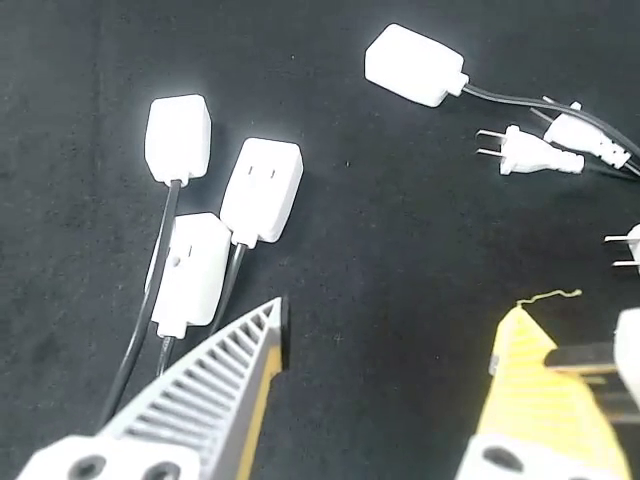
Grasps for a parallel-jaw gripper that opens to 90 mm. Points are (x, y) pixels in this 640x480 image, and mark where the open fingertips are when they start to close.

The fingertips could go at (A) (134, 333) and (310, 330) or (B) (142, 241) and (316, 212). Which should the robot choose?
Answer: B

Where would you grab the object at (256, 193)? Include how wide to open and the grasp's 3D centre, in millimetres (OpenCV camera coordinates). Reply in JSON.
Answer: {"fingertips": [[145, 242], [304, 240]], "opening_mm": 81, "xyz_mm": [-42, 4, 227]}

